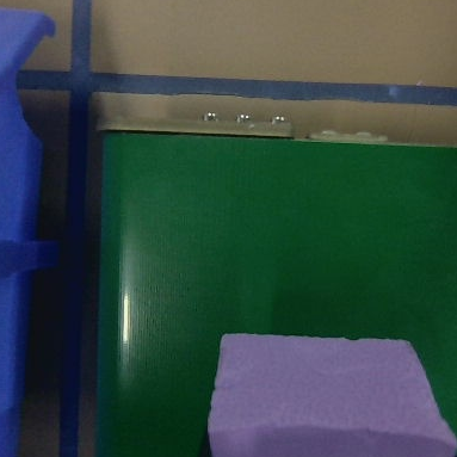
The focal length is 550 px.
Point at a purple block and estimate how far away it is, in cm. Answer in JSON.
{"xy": [333, 442], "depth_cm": 13.1}
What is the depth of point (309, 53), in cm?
29.1
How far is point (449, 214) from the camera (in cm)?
22.9
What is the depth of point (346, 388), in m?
0.15
